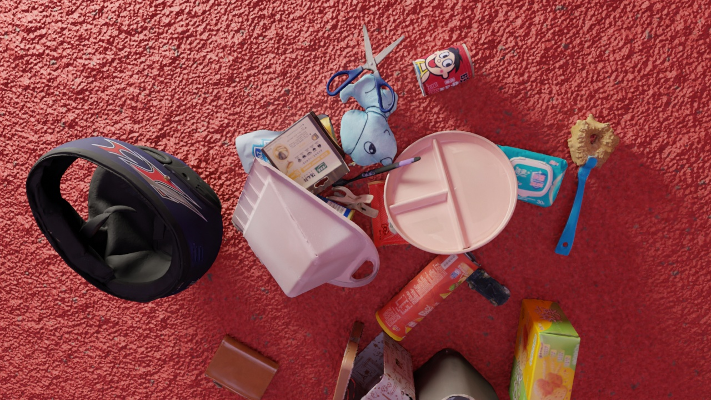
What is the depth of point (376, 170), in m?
0.927
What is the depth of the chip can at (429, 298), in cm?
96.7
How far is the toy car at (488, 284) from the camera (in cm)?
97.1
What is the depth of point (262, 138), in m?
0.946
